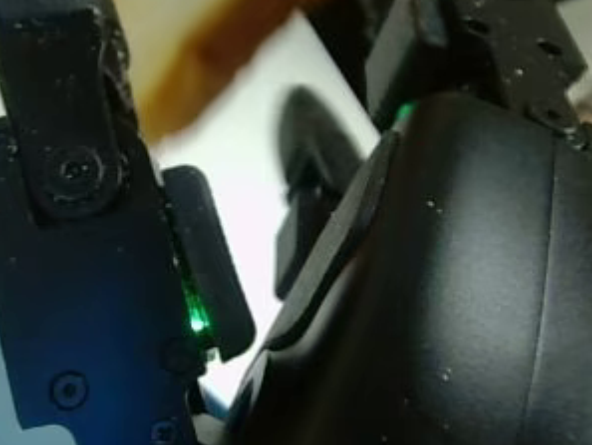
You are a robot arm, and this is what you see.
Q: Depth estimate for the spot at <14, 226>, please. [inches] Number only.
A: 2.8
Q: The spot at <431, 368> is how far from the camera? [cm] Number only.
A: 6.2
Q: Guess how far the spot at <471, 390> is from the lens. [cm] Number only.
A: 6.2
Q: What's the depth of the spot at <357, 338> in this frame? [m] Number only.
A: 0.064
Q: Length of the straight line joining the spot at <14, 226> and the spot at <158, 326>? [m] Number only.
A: 0.022
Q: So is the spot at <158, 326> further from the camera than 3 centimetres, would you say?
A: Yes.
